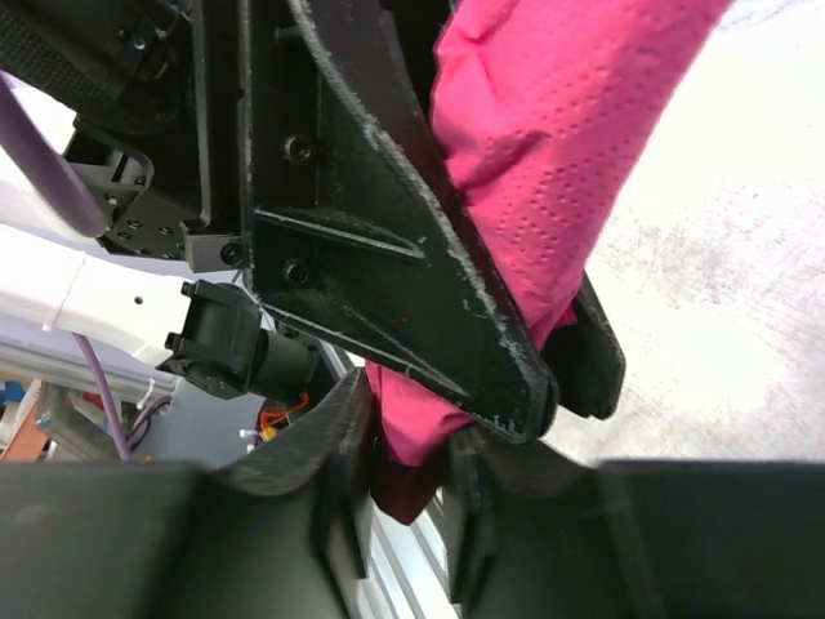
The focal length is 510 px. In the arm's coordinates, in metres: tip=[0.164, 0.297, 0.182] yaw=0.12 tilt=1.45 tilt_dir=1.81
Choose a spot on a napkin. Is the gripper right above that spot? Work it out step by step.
Napkin: pixel (569, 142)
Going straight down, the gripper lands at: (400, 371)
Error right in the image ≈ 0.081 m
Error up in the image ≈ -0.007 m, after correcting for the viewing angle (in raw pixels, the point is above the landing spot)
Image right, in the arm's axes = (cos(yaw), sin(yaw)) = (cos(0.12), sin(0.12)) = (0.993, 0.120)
Image up, in the arm's axes = (-sin(yaw), cos(yaw)) = (-0.120, 0.993)
Move = error right × image right + error up × image up = 0.081 × (0.993, 0.120) + (-0.007) × (-0.120, 0.993) = (0.081, 0.003) m
Target = tip + move = (0.164, 0.297) + (0.081, 0.003) = (0.245, 0.300) m
Length of the move = √(0.081² + 0.003²) = 0.081 m
Lined up (within 0.02 m)? 0.081 ≥ 0.02, so no
